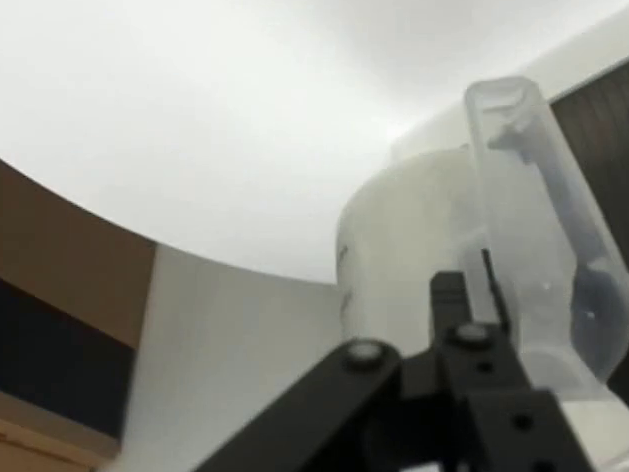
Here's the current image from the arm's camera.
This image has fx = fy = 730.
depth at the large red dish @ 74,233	Large red dish not found
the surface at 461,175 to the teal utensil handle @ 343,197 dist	Not visible
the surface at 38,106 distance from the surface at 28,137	0.039 meters
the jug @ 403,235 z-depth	0.190 meters
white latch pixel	No white latch in this image
